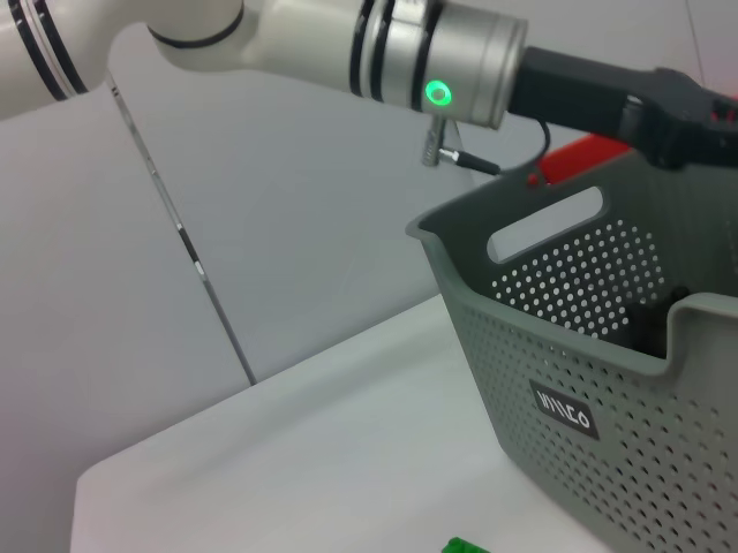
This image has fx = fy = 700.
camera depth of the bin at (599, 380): 33.3 cm.
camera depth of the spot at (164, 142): 81.5 cm.
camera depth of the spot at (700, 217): 56.1 cm.
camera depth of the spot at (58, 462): 85.8 cm.
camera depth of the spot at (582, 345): 32.5 cm.
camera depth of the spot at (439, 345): 77.9 cm.
